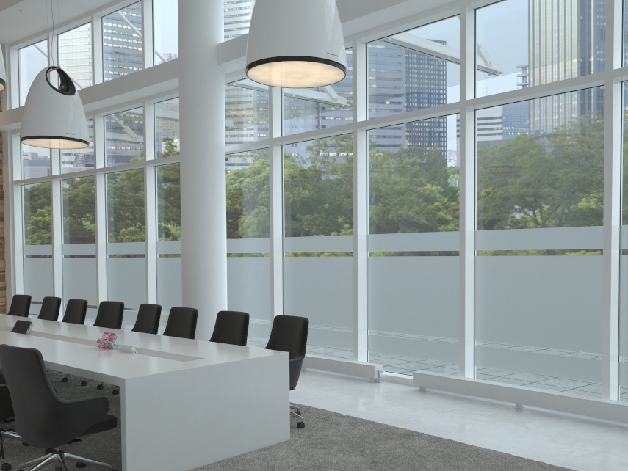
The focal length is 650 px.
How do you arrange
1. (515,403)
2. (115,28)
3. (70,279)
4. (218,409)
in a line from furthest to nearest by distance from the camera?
(70,279)
(115,28)
(515,403)
(218,409)

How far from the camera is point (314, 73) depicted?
18.6 feet

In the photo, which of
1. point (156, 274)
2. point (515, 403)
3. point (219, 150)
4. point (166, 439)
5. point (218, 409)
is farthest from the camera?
point (156, 274)

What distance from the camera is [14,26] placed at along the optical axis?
1355cm

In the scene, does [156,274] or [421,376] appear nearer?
[421,376]

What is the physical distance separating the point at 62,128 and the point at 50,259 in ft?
19.3

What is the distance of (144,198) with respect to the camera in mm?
11827

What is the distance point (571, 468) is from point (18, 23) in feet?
42.9

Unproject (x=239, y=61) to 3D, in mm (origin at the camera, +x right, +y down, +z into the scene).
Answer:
(-1054, -2455, 9441)

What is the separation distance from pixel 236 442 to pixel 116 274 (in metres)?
8.18

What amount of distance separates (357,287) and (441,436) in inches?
120

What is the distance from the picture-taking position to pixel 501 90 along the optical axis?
22.8ft

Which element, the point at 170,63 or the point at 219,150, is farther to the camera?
the point at 170,63

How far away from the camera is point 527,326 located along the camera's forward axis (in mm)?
6649

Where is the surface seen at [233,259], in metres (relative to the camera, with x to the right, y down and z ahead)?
(-1.26, 0.38, 10.18)

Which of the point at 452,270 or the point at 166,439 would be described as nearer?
the point at 166,439

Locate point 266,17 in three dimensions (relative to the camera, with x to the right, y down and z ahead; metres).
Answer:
(-0.38, -1.75, 5.41)

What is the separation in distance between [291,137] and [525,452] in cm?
552

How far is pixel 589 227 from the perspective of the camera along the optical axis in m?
6.20

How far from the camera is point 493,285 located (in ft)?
22.8

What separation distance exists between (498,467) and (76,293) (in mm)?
10697

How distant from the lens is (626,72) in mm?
5835

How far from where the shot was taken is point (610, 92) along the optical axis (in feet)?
19.5
